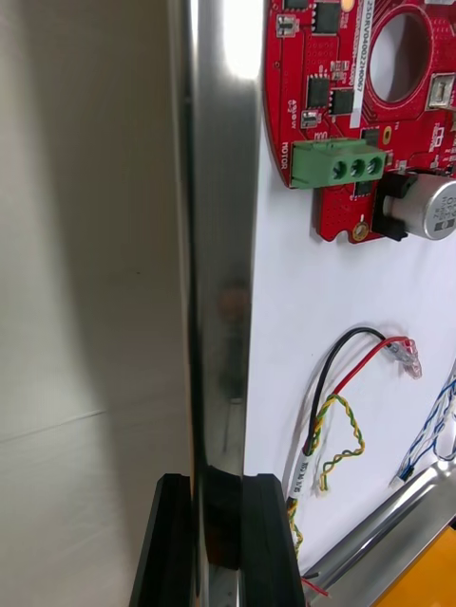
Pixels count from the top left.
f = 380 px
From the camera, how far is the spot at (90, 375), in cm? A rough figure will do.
11cm

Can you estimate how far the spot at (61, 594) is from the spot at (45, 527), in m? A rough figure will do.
0.04m

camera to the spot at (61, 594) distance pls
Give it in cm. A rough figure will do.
14cm

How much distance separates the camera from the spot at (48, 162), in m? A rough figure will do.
0.08m

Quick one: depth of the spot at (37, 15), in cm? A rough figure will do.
7cm

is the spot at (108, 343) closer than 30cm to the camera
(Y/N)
Y

